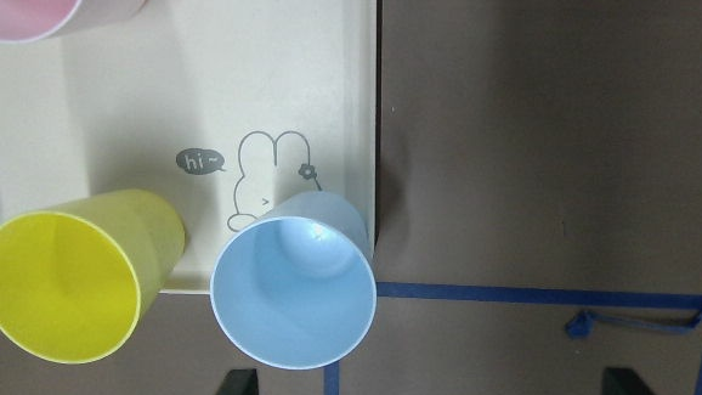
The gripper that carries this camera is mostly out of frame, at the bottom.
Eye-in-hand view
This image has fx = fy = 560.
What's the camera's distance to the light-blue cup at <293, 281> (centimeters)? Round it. Roughly 32 centimeters.
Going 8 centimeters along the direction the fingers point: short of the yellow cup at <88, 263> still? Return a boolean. True
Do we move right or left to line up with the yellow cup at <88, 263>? Left.
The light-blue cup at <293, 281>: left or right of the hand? Left.
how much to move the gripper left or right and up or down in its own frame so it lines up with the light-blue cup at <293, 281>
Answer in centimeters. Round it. Left by 7 centimeters / down by 2 centimeters.
